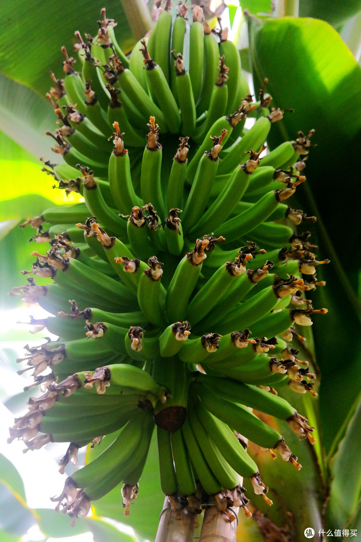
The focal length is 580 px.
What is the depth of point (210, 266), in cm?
98.7
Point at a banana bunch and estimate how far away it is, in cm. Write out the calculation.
Position in the image: (168, 272)
Edge pixels: (168, 11), (172, 504)
Apparent size = √((172 - 168)² + (504 - 11)²) = 493 px
True size ≈ 79.4 cm
Distance = focal length × true size / apparent size = 580 × 79.4 / 493 = 93.4 cm
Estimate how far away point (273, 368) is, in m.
0.855
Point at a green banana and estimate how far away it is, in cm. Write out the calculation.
Position in the image: (213, 453)
Edge pixels: (189, 409), (233, 487)
Apparent size = √((233 - 189)² + (487 - 409)²) = 90 px
True size ≈ 13.9 cm
Distance = focal length × true size / apparent size = 580 × 13.9 / 90 = 89.6 cm
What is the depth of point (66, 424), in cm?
87.6
